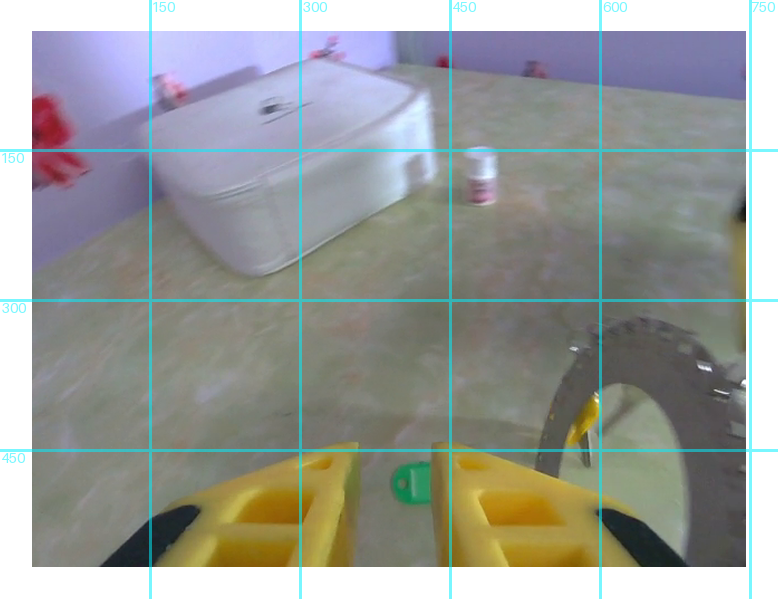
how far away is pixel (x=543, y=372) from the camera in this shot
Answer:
291 millimetres
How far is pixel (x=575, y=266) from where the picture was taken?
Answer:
357 millimetres
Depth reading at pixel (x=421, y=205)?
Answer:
451 millimetres
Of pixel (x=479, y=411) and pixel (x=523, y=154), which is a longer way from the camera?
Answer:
pixel (x=523, y=154)
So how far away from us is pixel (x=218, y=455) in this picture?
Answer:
281 millimetres
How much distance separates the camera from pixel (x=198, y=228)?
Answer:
415 millimetres
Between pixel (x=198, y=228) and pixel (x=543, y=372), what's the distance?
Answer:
331 millimetres
